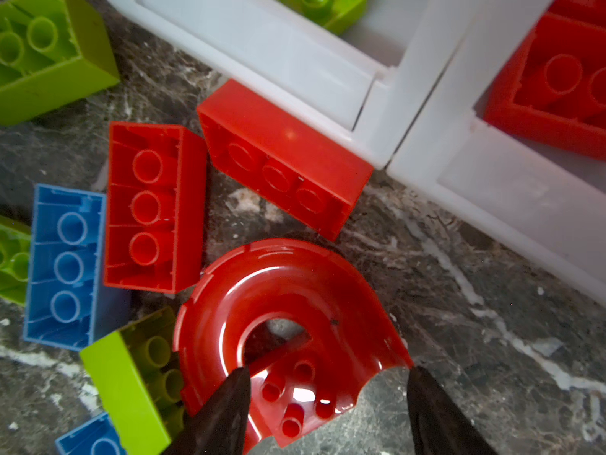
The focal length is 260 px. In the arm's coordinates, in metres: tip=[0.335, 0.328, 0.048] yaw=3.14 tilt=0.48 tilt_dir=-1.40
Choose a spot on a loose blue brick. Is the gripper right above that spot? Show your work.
Loose blue brick: at (66, 266)
Spot straight below the gripper: (326, 363)
Gap right in the image ≈ -0.114 m
Gap up in the image ≈ 0.038 m
Image right, in the arm's axes = (cos(yaw), sin(yaw)) = (cos(3.14), sin(3.14)) = (-1.000, 0.002)
Image up, in the arm's axes = (-sin(yaw), cos(yaw)) = (-0.002, -1.000)
Move = gap right · image right + gap up · image up = -0.114 · (-1.000, 0.002) + 0.038 · (-0.002, -1.000) = (0.114, -0.038) m
Goal = tip + move = (0.335, 0.328) + (0.114, -0.038) = (0.449, 0.290) m
Length of the move = √(0.114² + (-0.038)²) = 0.120 m
Lined up (within 0.02 m)? 0.120 ≥ 0.02, so no
